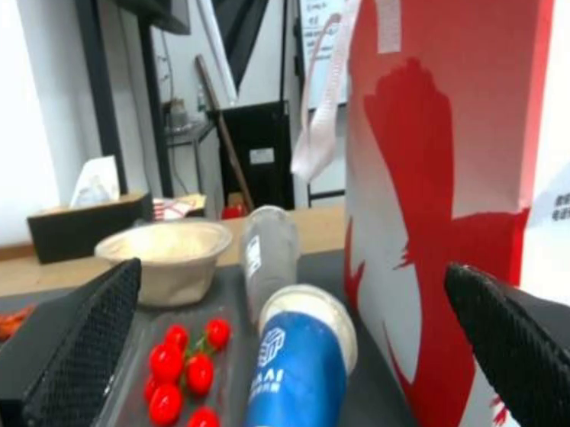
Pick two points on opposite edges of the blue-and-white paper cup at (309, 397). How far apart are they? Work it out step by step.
Actual size ~ 7.7 cm
Endpoints: (250, 388), (344, 403)
Apparent size = sqrt((344 - 250)**2 + (403 - 388)**2) = 95 px
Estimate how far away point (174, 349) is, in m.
0.354
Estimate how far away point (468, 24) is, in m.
0.189
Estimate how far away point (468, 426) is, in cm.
22.6
